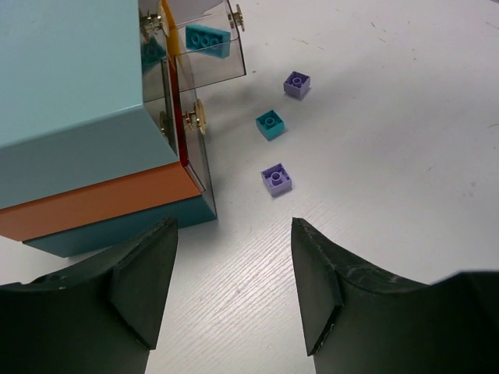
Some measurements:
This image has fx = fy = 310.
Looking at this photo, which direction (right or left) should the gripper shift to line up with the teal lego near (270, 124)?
right

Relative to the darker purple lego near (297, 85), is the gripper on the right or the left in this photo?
left

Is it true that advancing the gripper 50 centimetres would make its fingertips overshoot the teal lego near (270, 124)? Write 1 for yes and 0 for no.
1

